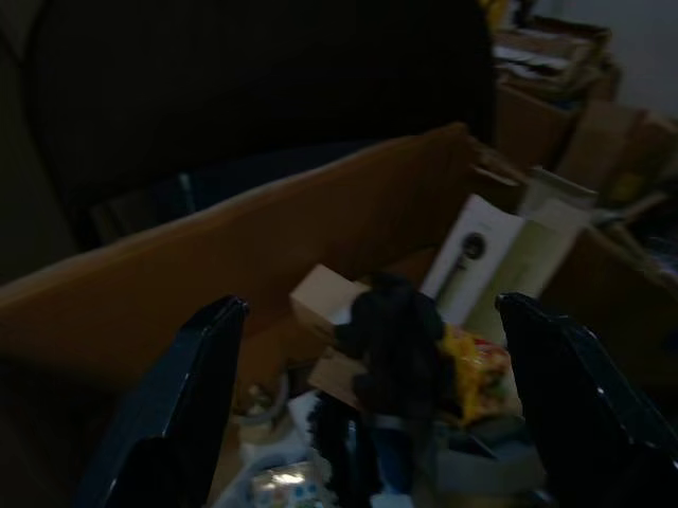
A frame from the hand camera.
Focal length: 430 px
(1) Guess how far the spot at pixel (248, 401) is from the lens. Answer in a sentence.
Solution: I'd estimate 387 millimeters.
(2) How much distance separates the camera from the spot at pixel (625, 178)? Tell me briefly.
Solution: 895 millimeters from the camera.
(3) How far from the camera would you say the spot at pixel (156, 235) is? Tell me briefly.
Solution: 296 millimeters.
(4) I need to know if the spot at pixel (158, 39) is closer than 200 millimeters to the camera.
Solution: No
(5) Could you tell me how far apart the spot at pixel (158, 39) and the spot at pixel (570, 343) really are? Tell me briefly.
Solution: Roughly 344 millimeters in a straight line.
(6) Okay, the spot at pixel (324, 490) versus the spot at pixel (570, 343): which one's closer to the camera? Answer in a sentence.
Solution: The spot at pixel (570, 343) is in front.
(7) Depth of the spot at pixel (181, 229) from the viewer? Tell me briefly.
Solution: Looks like 302 millimeters.
